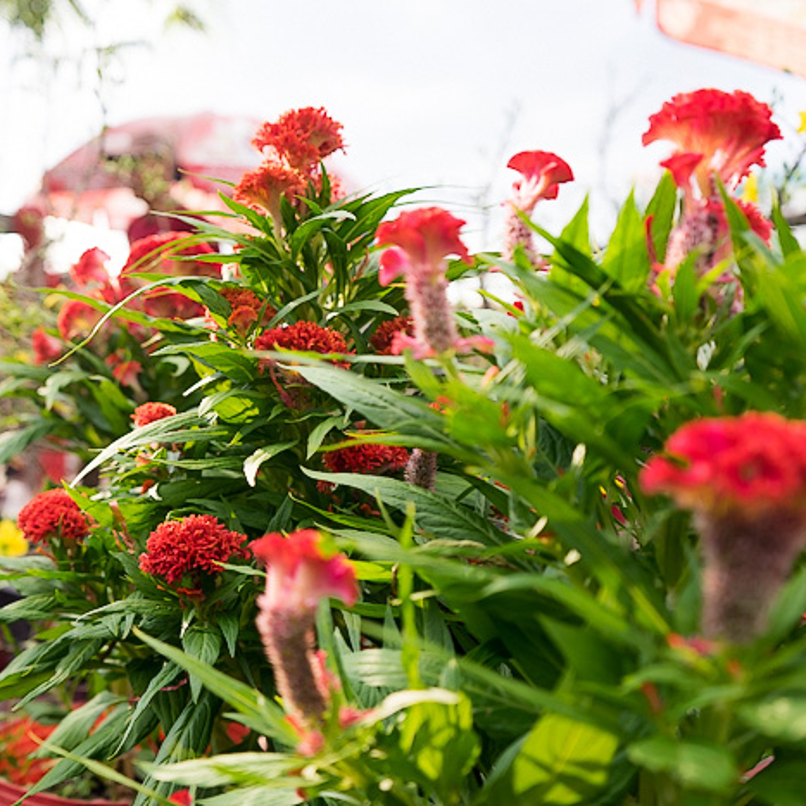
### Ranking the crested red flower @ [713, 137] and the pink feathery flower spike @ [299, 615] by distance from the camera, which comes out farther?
The crested red flower

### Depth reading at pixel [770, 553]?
41.1 centimetres

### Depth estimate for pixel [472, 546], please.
61.5 centimetres

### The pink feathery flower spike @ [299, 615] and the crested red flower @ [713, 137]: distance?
35.3 centimetres

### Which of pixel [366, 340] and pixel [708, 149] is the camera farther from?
Pixel [366, 340]

